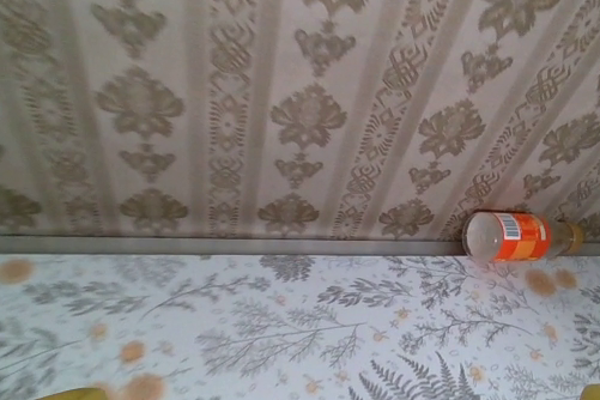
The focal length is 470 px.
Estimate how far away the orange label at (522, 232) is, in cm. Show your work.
Physical size ≈ 5.3 cm
Endpoints: (522, 213), (522, 259)
Size in the image = 259 − 213 = 46 px
Depth = focal length × physical size / size in the image = 470 × 5.3 / 46 = 54.2 cm
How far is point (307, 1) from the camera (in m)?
0.334
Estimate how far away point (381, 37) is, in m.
0.365
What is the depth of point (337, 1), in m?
0.337
